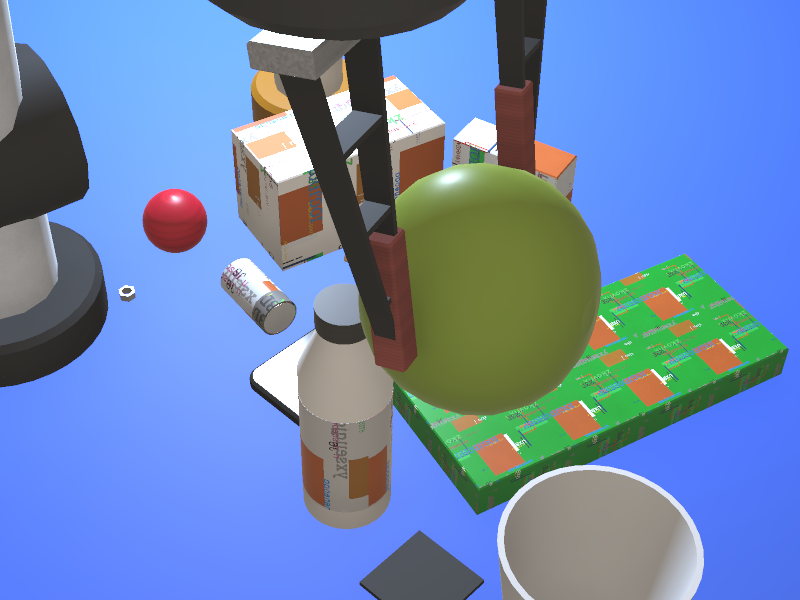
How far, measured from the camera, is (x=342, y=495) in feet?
2.36

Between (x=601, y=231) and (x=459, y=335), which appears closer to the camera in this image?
(x=459, y=335)

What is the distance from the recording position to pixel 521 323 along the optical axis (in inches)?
12.60

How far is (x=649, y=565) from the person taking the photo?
64.1cm

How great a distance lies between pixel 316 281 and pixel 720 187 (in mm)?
304

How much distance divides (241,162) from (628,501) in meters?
0.38

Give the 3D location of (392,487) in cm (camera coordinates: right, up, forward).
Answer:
(-0.4, -10.6, 76.0)

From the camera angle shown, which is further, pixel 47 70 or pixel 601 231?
pixel 601 231

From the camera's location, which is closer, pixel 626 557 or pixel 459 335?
pixel 459 335

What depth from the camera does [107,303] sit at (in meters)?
0.85

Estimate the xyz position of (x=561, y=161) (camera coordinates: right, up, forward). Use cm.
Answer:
(10.4, 9.0, 86.7)

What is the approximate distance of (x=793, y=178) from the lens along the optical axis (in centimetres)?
97.2

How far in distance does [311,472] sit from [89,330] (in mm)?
194

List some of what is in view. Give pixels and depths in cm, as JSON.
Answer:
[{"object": "box", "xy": [616, 389], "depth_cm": 78.6}, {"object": "battery", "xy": [258, 296], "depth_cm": 83.7}]

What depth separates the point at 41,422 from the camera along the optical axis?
2.595 feet

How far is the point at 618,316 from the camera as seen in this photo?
831 millimetres

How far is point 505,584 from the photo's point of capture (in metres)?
0.59

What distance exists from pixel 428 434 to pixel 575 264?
45.0 cm
